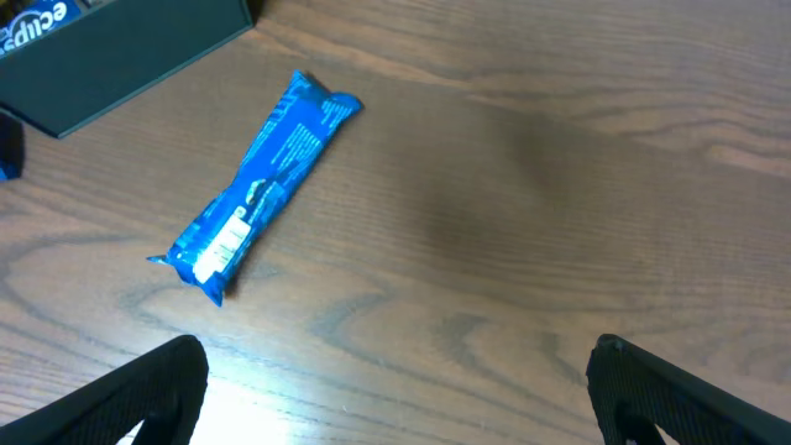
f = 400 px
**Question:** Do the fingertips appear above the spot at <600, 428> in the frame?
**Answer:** Yes.

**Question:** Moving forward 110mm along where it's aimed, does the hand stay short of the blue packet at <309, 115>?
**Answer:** Yes.

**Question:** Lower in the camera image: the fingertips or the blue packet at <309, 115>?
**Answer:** In the camera image, the fingertips appear lower than the blue packet at <309, 115>.

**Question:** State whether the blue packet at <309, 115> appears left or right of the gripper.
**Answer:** The answer is left.

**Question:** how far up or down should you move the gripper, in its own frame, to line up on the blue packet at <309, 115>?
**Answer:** You'd move 21mm up.

